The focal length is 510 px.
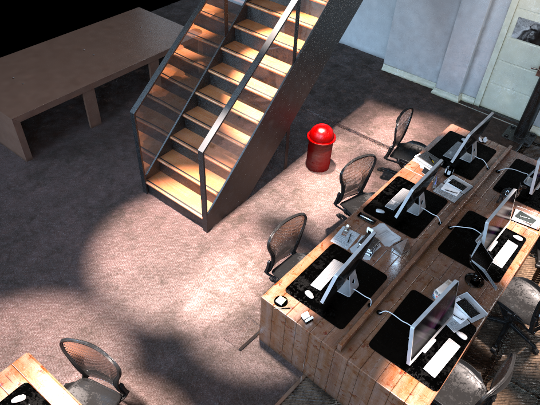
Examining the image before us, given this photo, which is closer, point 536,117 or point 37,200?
point 37,200

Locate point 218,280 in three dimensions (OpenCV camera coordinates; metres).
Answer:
(-0.60, 0.91, 5.92)

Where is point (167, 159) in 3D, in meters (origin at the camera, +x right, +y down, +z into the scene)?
(-1.37, -0.58, 6.82)

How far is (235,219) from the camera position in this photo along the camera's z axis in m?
6.66

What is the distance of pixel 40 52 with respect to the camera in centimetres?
821

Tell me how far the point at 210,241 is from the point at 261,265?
748 mm

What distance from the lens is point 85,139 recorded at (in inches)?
306

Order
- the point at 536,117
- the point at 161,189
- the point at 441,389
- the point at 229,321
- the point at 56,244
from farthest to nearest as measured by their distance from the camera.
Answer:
the point at 536,117 > the point at 161,189 > the point at 56,244 > the point at 229,321 > the point at 441,389

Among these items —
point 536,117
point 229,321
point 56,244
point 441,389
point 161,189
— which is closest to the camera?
point 441,389

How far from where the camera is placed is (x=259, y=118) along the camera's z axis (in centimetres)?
627

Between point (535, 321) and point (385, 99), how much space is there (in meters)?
5.08

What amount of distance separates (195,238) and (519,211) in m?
3.89

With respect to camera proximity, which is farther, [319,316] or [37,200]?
[37,200]

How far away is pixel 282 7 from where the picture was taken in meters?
6.76

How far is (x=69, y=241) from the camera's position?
20.5 feet

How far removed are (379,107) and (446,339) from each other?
16.9 feet

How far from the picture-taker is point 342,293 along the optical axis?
4923 millimetres

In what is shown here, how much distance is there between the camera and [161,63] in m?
6.15

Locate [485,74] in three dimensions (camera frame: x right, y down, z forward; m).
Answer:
(3.67, -2.18, 8.64)

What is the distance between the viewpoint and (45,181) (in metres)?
7.06

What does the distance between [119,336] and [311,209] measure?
9.66ft

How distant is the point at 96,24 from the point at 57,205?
400 cm

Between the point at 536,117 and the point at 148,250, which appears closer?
the point at 148,250
